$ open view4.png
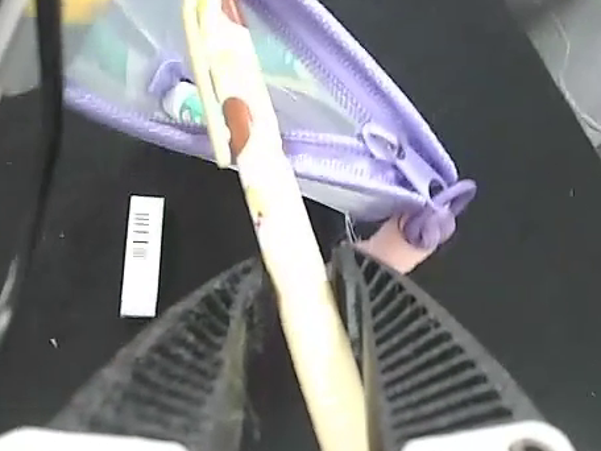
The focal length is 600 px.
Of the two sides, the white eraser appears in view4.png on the left.
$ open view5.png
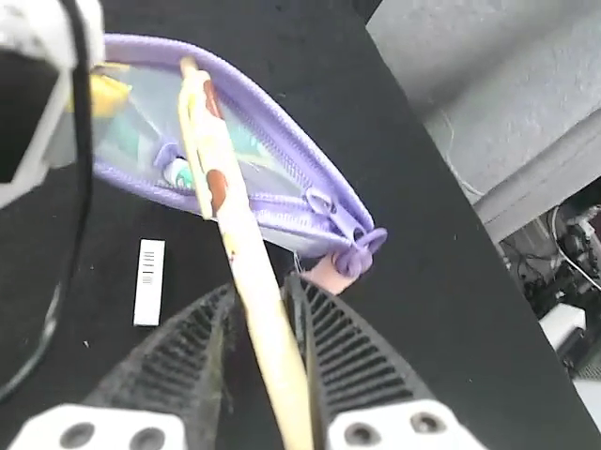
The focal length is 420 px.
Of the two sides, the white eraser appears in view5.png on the left.
